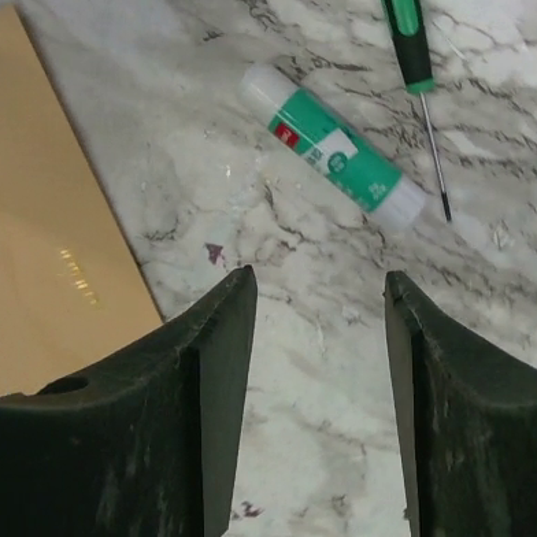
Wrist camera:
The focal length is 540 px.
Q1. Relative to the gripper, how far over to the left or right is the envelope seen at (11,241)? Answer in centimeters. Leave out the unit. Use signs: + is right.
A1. -13.7

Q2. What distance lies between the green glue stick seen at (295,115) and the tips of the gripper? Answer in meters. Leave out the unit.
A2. 0.063

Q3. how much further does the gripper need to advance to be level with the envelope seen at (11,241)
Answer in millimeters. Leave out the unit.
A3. 59

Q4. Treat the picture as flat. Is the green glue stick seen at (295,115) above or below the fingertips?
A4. above

